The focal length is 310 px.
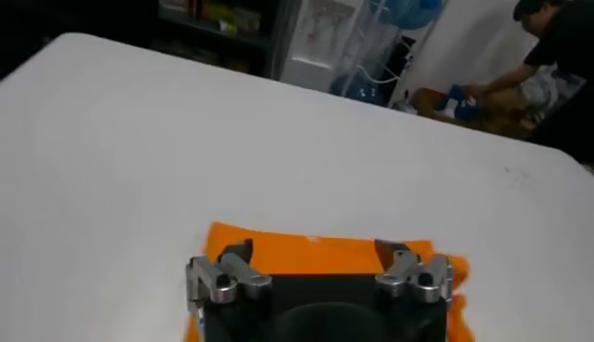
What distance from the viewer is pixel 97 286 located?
24.2cm

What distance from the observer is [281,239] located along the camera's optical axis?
0.323 meters

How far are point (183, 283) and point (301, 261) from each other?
114mm

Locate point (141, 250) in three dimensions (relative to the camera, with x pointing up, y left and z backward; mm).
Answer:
(-69, 143, -274)

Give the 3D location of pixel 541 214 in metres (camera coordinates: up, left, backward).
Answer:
(-0.073, -0.441, -0.549)

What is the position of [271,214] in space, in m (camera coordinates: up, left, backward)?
(-0.046, 0.033, -0.353)

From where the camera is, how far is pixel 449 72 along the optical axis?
2.243m

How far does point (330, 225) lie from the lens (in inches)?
14.53

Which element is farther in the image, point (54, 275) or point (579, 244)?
point (579, 244)

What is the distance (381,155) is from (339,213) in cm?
18.1

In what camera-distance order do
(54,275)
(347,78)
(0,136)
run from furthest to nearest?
1. (347,78)
2. (0,136)
3. (54,275)

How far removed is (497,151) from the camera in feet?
2.286

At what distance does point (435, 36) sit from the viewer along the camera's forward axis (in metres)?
2.039

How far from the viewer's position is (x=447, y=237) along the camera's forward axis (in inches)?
16.51

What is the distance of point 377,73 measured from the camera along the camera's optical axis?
6.614 ft

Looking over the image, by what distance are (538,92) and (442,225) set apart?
240.4 cm

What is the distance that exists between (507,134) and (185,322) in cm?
243.3

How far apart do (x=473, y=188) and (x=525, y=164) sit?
0.265 meters

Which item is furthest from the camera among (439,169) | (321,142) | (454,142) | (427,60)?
(427,60)

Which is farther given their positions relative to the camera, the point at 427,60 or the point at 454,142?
the point at 427,60

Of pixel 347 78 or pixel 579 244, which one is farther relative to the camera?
pixel 347 78

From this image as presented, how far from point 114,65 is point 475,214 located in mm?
615

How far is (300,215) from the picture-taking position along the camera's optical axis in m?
0.365
